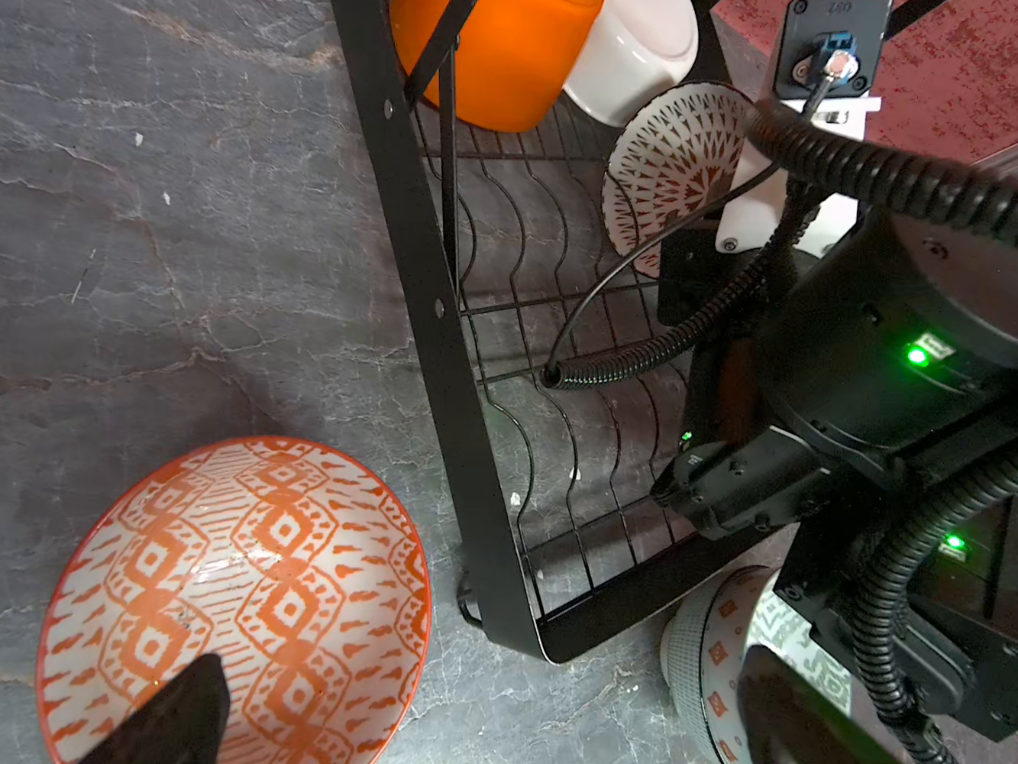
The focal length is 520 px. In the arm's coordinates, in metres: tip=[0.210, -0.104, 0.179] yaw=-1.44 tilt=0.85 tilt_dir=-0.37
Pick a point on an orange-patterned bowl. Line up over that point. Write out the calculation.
Orange-patterned bowl: pixel (246, 595)
Spot straight below the gripper: (315, 596)
Offset right in the picture: about -0.026 m
Offset up in the picture: about 0.001 m
Picture right, in the arm's axes = (cos(yaw), sin(yaw)) = (cos(-1.44), sin(-1.44)) = (0.130, -0.991)
Picture up, in the arm's axes = (-sin(yaw), cos(yaw)) = (0.991, 0.130)
Move = offset right * picture right + offset up * picture up = -0.026 * (0.130, -0.991) + 0.001 * (0.991, 0.130) = (-0.002, 0.026) m
Goal = tip + move = (0.210, -0.104) + (-0.002, 0.026) = (0.208, -0.078) m
Length of the move = sqrt((-0.002)^2 + 0.026^2) = 0.026 m
Already lined up (within 0.02 m)? 0.026 >= 0.02, so no
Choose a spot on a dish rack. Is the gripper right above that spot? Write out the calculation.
Dish rack: pixel (429, 286)
Spot straight below the gripper: (315, 596)
Offset right in the picture: about 0.039 m
Offset up in the picture: about 0.129 m
Picture right, in the arm's axes = (cos(yaw), sin(yaw)) = (cos(-1.44), sin(-1.44)) = (0.130, -0.991)
Picture up, in the arm's axes = (-sin(yaw), cos(yaw)) = (0.991, 0.130)
Move = offset right * picture right + offset up * picture up = 0.039 * (0.130, -0.991) + 0.129 * (0.991, 0.130) = (0.133, -0.022) m
Goal = tip + move = (0.210, -0.104) + (0.133, -0.022) = (0.343, -0.126) m
Length of the move = sqrt(0.133^2 + (-0.022)^2) = 0.135 m
Lined up (within 0.02 m)? 0.135 >= 0.02, so no
